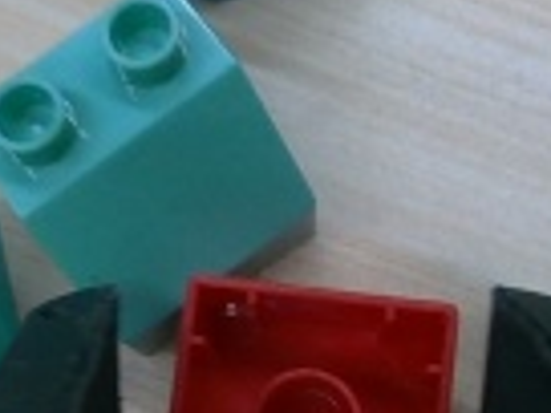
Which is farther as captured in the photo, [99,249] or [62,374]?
[99,249]

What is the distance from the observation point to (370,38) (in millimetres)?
138

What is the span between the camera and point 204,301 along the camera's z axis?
0.107m

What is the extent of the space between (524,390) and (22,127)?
0.063 meters

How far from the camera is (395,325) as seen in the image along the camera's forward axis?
0.320ft

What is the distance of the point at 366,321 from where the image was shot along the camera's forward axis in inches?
4.16

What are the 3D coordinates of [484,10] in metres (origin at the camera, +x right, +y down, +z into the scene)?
(0.031, -0.029, 0.138)

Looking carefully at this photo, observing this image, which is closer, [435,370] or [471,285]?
[435,370]

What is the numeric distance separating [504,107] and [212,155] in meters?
0.050

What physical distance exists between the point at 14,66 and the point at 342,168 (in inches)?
2.11

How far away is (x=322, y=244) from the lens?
12.9cm

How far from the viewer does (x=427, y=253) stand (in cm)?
12.8

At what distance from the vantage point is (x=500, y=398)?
94 mm

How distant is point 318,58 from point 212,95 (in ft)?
0.119

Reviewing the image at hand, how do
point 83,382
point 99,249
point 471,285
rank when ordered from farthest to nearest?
point 471,285, point 99,249, point 83,382

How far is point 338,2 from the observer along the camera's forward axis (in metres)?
0.140

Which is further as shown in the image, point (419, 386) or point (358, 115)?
point (358, 115)

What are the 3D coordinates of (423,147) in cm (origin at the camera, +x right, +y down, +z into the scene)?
(2.1, -0.8, 13.2)

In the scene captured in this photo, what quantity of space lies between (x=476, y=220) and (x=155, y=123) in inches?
2.02

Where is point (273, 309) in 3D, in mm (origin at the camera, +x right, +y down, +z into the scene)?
(0, 13, 107)

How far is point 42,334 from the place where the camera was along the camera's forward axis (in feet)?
0.276

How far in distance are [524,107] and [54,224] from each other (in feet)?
0.235

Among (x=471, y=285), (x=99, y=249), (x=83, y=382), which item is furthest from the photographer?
(x=471, y=285)
